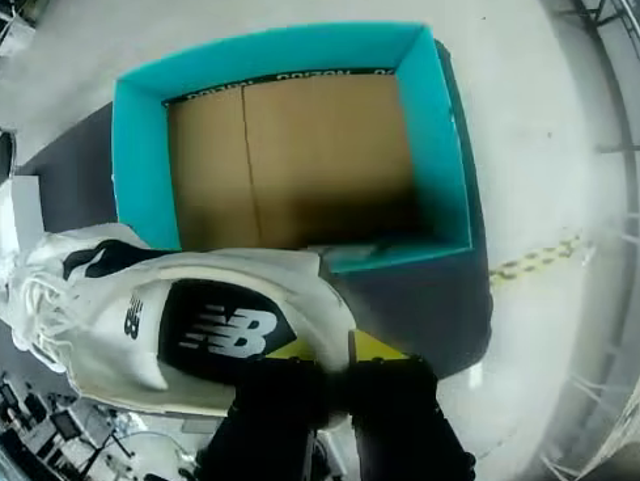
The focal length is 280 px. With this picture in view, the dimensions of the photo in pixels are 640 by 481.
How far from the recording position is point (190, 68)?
0.940ft

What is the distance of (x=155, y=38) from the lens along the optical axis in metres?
0.810

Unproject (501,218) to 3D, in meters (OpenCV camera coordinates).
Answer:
(0.931, -0.108, 1.196)

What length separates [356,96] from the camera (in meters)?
0.391

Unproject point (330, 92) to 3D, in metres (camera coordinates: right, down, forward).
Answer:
(0.013, -0.231, 0.390)

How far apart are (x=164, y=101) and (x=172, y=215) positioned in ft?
0.629

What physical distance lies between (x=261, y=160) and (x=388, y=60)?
0.810ft

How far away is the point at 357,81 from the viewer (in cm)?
38.7

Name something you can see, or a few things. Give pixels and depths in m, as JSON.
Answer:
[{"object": "teal shoebox", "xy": [435, 135], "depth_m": 0.310}]

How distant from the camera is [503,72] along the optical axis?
1.049 metres

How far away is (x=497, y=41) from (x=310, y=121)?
59.21 inches

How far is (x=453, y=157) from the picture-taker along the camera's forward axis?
278mm

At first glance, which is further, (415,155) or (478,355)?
(478,355)

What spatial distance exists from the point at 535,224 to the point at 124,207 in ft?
5.659

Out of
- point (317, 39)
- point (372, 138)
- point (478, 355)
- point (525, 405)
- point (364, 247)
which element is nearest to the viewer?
point (317, 39)

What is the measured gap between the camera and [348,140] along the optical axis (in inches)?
15.85

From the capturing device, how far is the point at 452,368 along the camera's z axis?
48.8 cm

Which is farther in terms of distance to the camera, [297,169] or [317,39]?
[297,169]
